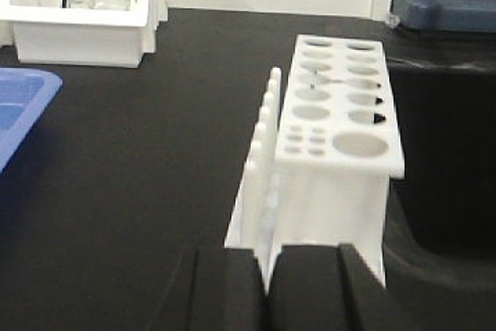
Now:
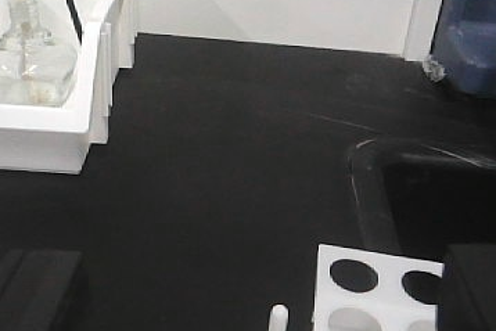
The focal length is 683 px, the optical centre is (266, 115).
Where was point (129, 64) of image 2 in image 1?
[165, 18]
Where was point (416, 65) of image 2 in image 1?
[380, 22]
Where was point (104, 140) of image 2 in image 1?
[152, 51]
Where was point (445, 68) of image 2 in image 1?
[399, 16]
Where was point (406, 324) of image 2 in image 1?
[346, 54]
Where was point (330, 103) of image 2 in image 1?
hidden
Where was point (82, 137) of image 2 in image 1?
[140, 38]
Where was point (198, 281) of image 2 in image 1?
[224, 108]
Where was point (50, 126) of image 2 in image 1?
[121, 22]
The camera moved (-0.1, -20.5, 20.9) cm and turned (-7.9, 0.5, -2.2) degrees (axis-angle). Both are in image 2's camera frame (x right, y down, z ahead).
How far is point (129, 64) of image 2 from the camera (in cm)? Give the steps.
Same point in image 1: (165, 18)
Lens distortion: small
With the camera's turn undone = (165, 18) rotated by (7.9, -0.5, 2.2) degrees = (162, -85)
Parallax in y = -85 - 64 = -149 px
Pixels from centre = -85 - 115 = -200 px
Depth = (focal length * move down - pixels from centre * move ahead) / parallax = (683 * (-20.5) - (-200) * 20.9) / (-149) = (-14001.5 - (-4180)) / (-149) = -9821.5 / (-149) = 65.9 cm
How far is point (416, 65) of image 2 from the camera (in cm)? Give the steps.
Same point in image 1: (380, 22)
Lens distortion: small
With the camera's turn undone = (380, 22) rotated by (7.9, -0.5, 2.2) degrees = (382, -72)
Parallax in y = -72 - 65 = -137 px
Pixels from centre = -72 - 115 = -187 px
Depth = (focal length * move down - pixels from centre * move ahead) / parallax = (683 * (-20.5) - (-187) * 20.9) / (-137) = (-14001.5 - (-3908.3)) / (-137) = -10093.2 / (-137) = 73.7 cm
